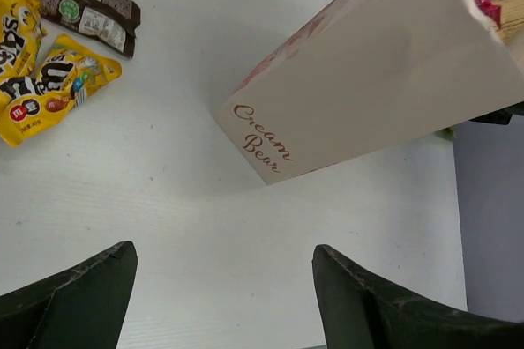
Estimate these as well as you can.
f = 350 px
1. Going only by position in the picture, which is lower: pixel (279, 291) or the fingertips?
In the picture, pixel (279, 291) appears lower than the fingertips.
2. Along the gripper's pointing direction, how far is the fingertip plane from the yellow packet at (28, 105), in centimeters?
About 14.4 cm along the axis.
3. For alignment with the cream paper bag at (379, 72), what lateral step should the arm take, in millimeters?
Roughly 109 mm right.
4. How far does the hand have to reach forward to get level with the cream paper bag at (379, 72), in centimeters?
Around 15.5 cm forward.
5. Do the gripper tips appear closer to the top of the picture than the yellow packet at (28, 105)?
No.
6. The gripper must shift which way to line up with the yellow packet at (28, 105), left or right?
My answer: left.
